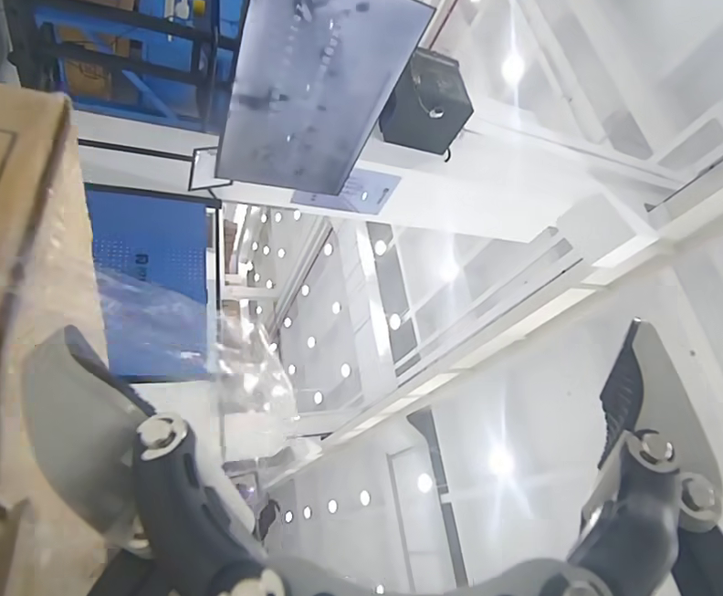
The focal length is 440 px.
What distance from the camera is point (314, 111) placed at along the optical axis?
96.79 inches

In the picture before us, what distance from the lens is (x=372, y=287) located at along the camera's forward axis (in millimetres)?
6517

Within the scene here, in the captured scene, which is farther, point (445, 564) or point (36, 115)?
point (445, 564)

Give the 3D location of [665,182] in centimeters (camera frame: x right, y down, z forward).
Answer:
(339.1, -130.0, 446.9)

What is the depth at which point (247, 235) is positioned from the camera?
6.678m

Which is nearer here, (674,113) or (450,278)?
(674,113)

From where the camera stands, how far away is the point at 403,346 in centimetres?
651.5

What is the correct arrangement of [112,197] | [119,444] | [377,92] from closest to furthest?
[119,444] < [377,92] < [112,197]

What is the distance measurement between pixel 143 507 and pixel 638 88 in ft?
18.258

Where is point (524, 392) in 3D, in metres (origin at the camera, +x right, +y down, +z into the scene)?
(2.170, 1.259, 5.602)

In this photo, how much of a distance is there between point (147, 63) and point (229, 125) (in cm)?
49.0

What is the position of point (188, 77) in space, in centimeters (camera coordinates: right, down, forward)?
(-89.1, -114.1, 236.2)

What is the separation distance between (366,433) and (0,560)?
714.8cm

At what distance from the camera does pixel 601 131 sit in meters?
4.625

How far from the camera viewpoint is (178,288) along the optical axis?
3.357 meters

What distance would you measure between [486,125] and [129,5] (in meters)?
3.115

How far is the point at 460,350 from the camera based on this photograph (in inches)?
228.36

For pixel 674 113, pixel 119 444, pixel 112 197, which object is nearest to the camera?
pixel 119 444

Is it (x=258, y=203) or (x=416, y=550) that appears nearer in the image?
(x=258, y=203)

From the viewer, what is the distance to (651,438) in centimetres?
7.8

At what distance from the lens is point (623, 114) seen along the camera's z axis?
4489mm

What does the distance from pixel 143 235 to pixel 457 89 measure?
9.122 feet

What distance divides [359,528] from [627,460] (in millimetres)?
7401
